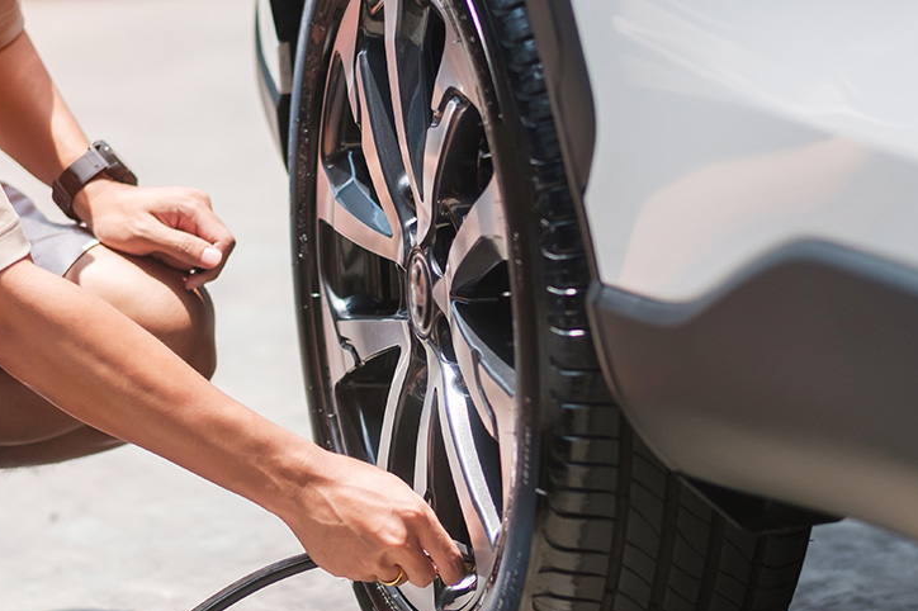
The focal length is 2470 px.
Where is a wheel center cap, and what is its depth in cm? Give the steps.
Location: (420, 292)
Edge pixels: (417, 252), (422, 334)
Apparent span = √((422 - 417)² + (334 - 252)²) = 82 px
Physical span ≈ 5.9 cm
Depth = focal length × physical span / apparent span = 2470 × 5.9 / 82 = 177.7 cm
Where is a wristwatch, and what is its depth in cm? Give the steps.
Location: (89, 173)
Edge pixels: (53, 199), (118, 159)
Apparent span = √((118 - 53)² + (199 - 159)²) = 76 px
Physical span ≈ 6.4 cm
Depth = focal length × physical span / apparent span = 2470 × 6.4 / 76 = 208.0 cm
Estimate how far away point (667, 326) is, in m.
1.51
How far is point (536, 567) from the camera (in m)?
1.63
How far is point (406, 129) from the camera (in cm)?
176.9
